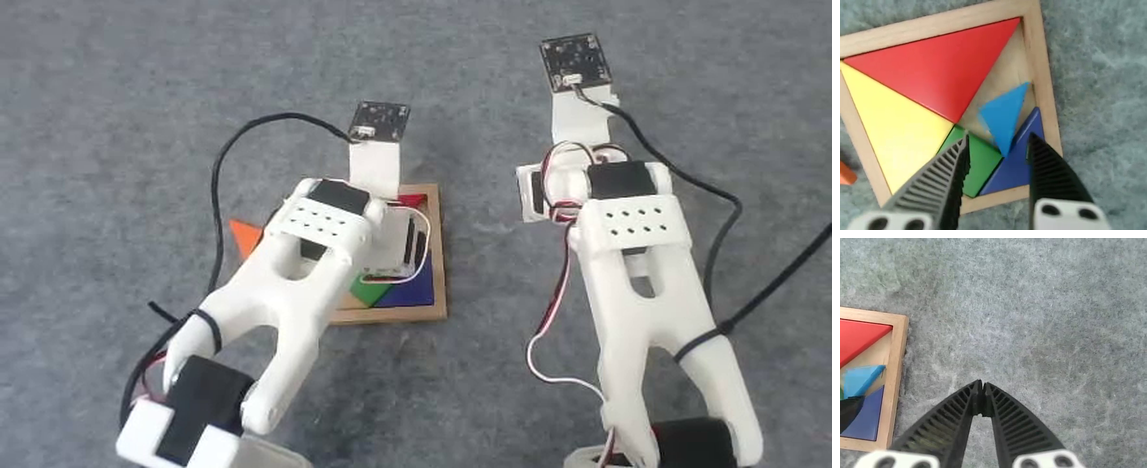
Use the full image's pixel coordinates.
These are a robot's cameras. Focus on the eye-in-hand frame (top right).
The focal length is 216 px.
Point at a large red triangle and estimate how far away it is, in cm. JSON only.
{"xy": [940, 66], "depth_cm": 12.0}
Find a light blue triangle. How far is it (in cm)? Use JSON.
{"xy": [1003, 115], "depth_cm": 12.8}
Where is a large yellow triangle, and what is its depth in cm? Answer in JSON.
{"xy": [893, 130], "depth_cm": 12.6}
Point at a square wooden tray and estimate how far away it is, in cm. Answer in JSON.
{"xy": [1044, 85], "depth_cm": 12.8}
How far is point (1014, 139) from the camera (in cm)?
13.7
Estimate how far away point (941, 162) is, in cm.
10.2
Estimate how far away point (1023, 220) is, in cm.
15.9
